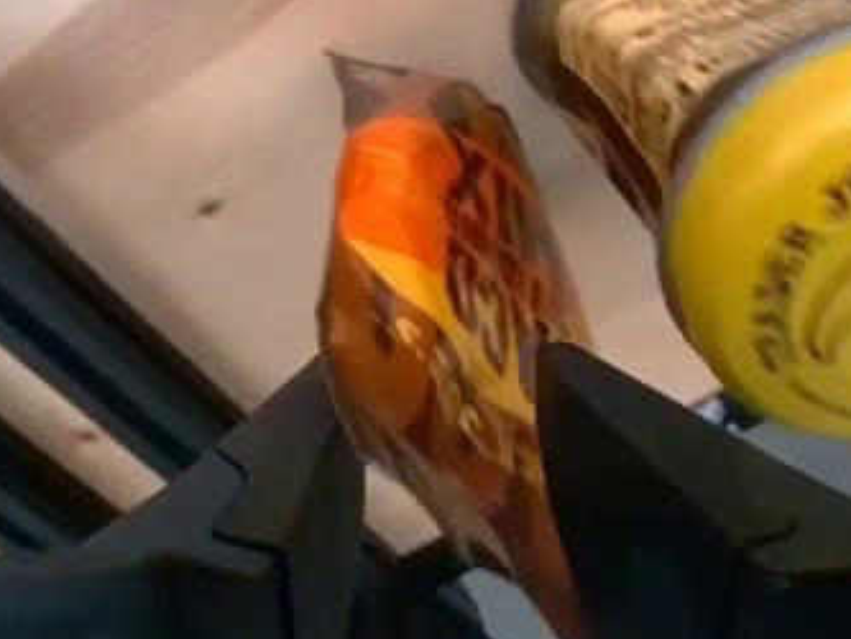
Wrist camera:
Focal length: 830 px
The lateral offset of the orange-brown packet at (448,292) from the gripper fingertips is one millimetre right.
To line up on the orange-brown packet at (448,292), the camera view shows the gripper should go up.
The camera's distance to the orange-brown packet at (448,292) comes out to one hundred eight millimetres.
